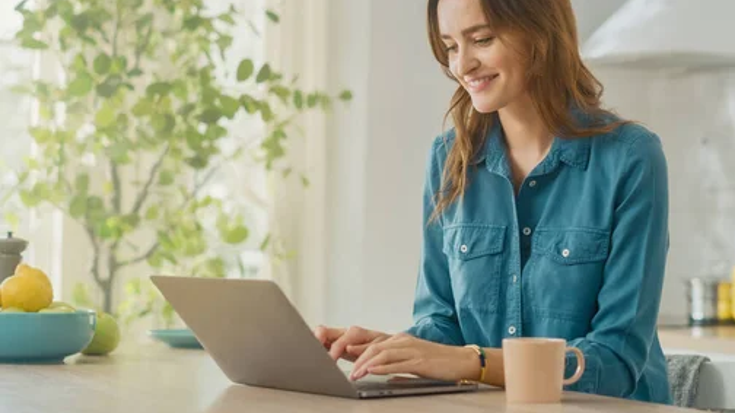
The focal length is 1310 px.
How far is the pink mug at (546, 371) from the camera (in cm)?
153.2
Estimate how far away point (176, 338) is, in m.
2.41
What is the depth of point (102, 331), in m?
2.22
